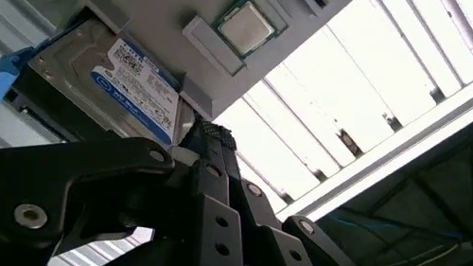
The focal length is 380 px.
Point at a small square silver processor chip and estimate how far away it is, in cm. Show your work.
Location: (246, 28)
Edges: (231, 12), (260, 45)
Size in the image = sqrt((260 - 231)^2 + (45 - 12)^2) = 44 px
Actual size: about 3.3 cm
Distance from the camera = focal length * actual size / size in the image = 380 * 3.3 / 44 = 28.5 cm
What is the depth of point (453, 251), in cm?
139.3
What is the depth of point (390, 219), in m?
1.308
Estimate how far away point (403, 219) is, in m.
1.320
